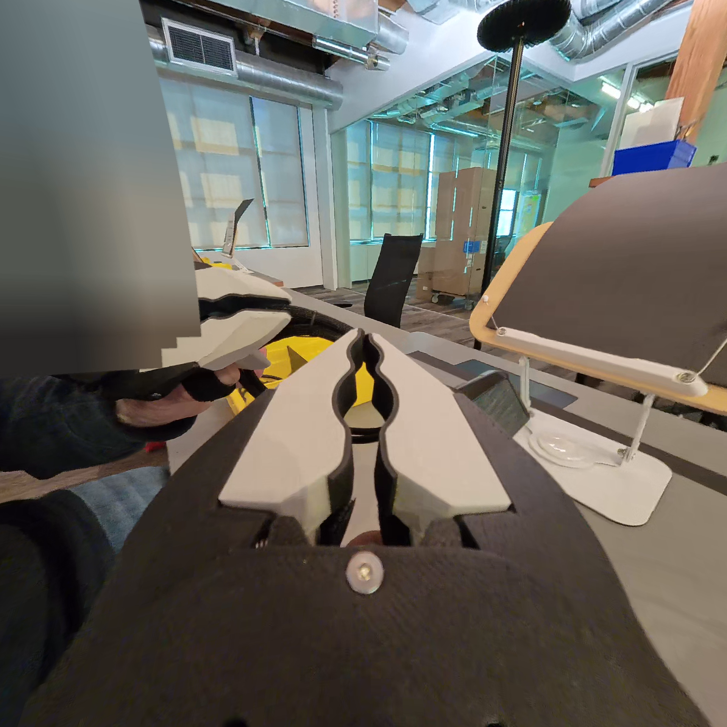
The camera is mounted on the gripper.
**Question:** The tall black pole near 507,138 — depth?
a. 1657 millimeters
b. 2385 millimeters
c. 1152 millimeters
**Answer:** a. 1657 millimeters

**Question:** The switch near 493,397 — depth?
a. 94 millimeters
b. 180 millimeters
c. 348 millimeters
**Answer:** b. 180 millimeters

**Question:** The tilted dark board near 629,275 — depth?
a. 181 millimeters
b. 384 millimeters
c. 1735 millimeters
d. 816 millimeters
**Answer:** b. 384 millimeters

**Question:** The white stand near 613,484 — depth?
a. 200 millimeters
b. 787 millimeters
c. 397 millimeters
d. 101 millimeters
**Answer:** c. 397 millimeters

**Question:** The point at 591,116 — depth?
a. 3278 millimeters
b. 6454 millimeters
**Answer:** a. 3278 millimeters

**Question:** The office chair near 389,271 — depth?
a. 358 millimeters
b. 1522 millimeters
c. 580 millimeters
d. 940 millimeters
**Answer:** b. 1522 millimeters

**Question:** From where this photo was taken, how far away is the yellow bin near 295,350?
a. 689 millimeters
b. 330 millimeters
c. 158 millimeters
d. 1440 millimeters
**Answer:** a. 689 millimeters

